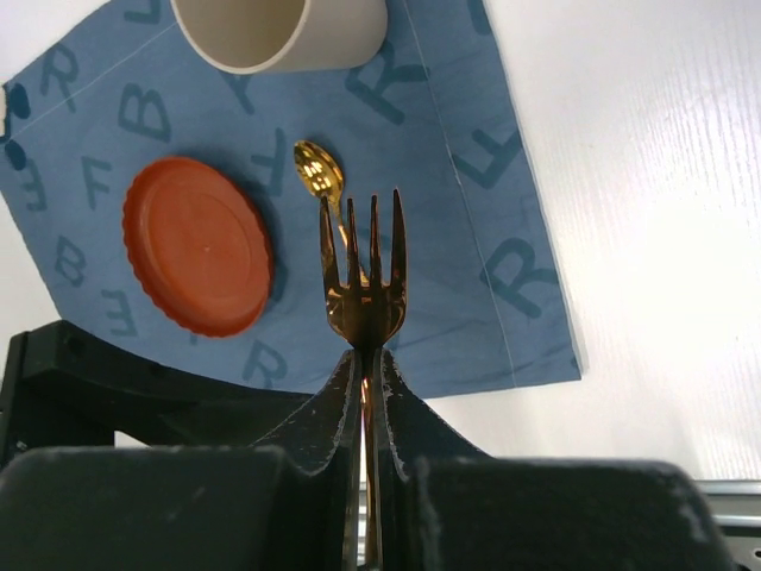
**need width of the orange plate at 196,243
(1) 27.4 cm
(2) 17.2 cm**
2

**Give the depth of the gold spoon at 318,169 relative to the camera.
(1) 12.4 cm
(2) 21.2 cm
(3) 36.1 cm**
3

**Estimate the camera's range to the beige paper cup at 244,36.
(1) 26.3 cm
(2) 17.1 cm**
1

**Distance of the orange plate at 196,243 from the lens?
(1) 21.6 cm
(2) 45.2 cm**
2

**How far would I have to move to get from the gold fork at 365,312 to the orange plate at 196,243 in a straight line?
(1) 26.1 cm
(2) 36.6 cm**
2

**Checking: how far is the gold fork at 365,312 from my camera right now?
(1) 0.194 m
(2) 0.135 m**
2

